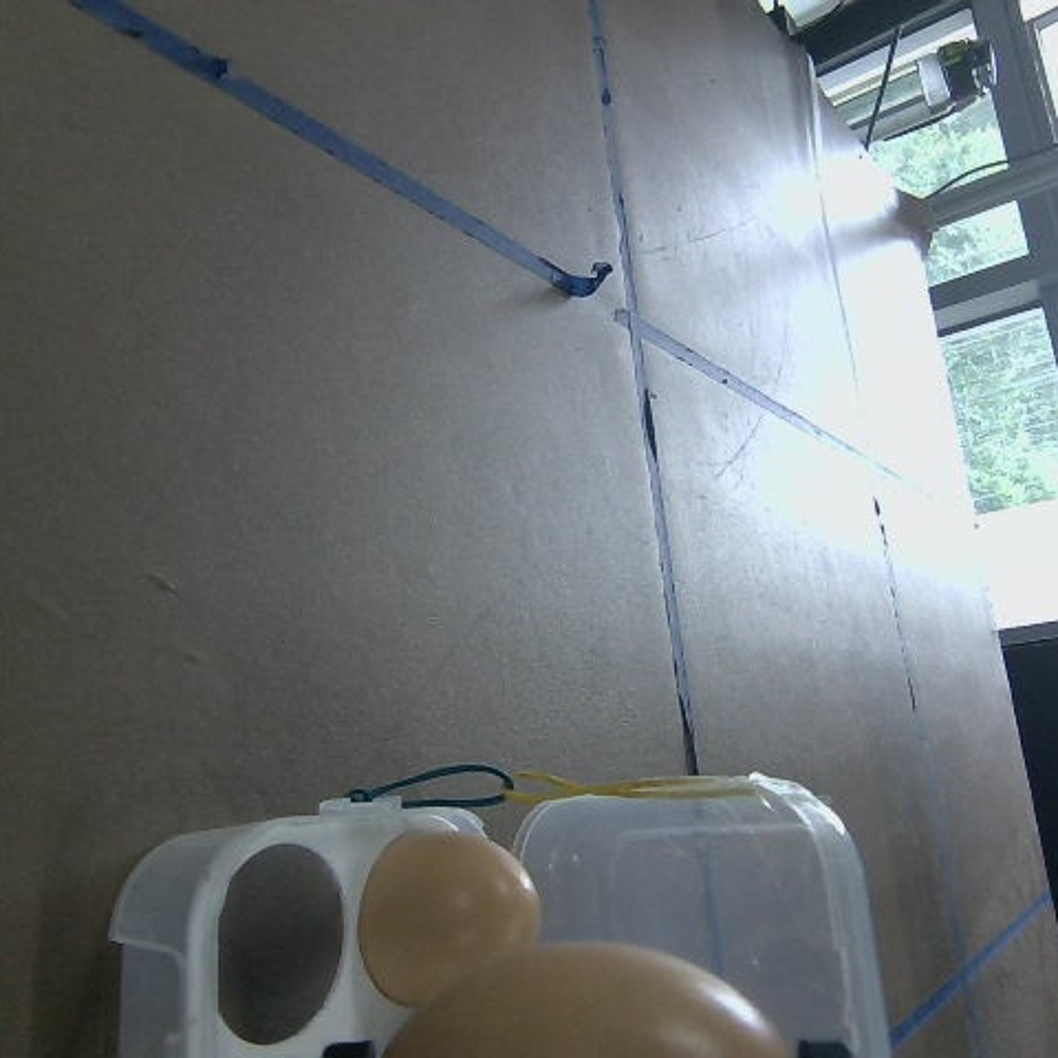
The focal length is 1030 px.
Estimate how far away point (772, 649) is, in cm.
59.7
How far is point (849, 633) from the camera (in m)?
0.722
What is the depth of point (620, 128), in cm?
57.8
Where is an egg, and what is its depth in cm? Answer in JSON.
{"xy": [448, 898], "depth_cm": 25.2}
